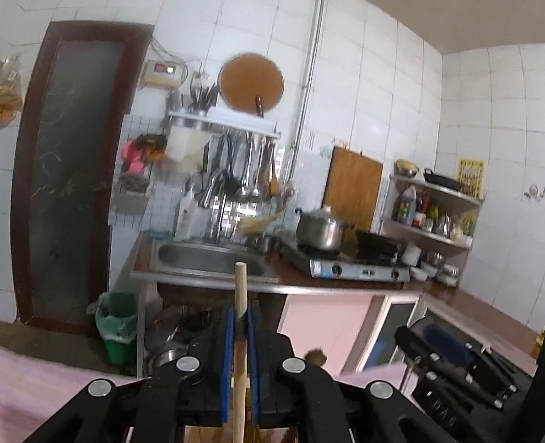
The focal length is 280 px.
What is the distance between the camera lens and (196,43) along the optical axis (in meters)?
1.291

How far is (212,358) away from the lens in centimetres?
8.1

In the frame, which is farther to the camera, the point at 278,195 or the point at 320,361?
the point at 278,195

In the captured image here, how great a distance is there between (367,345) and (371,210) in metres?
0.911

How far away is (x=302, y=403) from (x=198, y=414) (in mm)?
28

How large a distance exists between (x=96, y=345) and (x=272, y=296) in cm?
113.4

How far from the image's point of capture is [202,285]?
3.135 ft

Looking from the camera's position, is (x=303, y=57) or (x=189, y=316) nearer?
(x=189, y=316)

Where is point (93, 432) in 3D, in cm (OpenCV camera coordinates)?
(-4.1, 4.9, 4.2)

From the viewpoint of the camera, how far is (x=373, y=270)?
1.370 m

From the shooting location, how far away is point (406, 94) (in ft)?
6.147

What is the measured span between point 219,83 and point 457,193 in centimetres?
164.7

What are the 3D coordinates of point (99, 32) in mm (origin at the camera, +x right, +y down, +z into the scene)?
(-898, -1075, 1076)

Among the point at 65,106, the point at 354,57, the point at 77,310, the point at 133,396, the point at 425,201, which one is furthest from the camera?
the point at 425,201

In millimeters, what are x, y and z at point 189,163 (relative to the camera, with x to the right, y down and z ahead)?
(-395, -286, 1302)

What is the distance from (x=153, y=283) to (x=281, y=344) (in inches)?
48.04

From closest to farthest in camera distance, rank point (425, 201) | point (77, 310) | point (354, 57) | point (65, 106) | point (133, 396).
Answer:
point (133, 396), point (65, 106), point (77, 310), point (354, 57), point (425, 201)

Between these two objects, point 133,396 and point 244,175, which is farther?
point 244,175

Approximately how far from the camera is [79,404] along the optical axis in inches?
1.93

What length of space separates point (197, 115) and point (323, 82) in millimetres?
827

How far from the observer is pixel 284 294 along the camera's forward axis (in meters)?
1.129

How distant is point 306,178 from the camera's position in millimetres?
1681

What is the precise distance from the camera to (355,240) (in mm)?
1766
